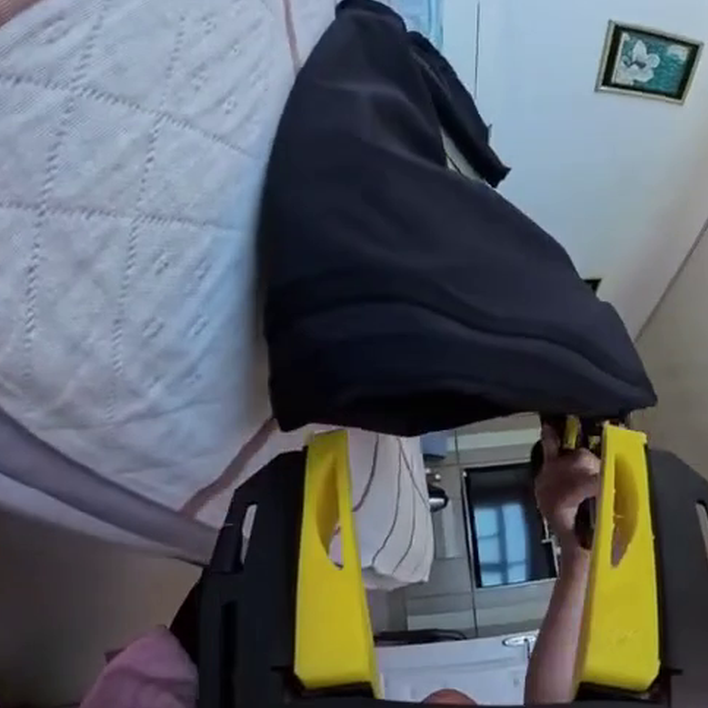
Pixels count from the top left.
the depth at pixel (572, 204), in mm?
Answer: The depth is 3181 mm.
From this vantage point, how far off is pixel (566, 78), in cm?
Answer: Approximately 233.8 cm.
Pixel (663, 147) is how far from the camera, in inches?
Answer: Roughly 101.1 in from the viewpoint.
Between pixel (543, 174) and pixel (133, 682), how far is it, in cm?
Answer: That's roughly 369.4 cm.
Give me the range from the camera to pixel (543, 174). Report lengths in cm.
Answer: Pixel (543, 174) sits about 299.9 cm away.
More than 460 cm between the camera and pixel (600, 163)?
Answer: no
